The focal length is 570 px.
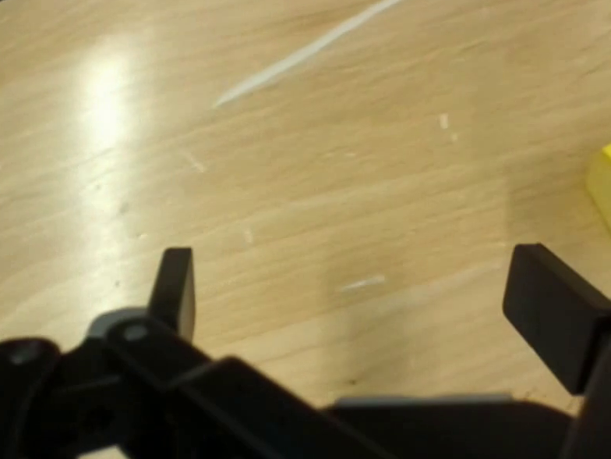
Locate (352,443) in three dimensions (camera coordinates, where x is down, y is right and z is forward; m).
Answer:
(0.028, 0.006, 0.073)

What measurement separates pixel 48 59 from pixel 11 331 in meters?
0.110

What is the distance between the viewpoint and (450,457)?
83 millimetres

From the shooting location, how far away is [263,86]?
8.33 inches

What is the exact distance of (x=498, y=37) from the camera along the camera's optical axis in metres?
0.202

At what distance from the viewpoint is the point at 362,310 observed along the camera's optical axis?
0.204 metres

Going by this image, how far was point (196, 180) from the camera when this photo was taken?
21.4cm

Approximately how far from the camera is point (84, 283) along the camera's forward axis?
0.218 meters

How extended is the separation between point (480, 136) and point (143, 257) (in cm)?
13.0

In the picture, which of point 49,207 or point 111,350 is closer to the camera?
point 111,350

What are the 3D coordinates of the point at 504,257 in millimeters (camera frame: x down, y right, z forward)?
(10, 67, 199)

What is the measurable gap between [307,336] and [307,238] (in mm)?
35

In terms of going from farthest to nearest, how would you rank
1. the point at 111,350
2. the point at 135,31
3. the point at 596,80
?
the point at 135,31 → the point at 596,80 → the point at 111,350

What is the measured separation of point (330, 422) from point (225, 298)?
0.450 feet

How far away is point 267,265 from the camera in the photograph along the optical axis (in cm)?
20.9

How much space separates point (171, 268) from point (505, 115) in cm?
12.8

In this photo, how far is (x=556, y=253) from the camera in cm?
19.7

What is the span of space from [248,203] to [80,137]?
0.240 ft

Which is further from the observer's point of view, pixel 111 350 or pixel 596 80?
pixel 596 80

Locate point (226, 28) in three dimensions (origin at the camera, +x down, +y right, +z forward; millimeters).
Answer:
(-75, -30, 215)

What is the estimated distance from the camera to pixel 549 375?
19.6 centimetres

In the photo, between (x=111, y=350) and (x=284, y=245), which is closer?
(x=111, y=350)

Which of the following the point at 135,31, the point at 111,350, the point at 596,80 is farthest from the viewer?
the point at 135,31
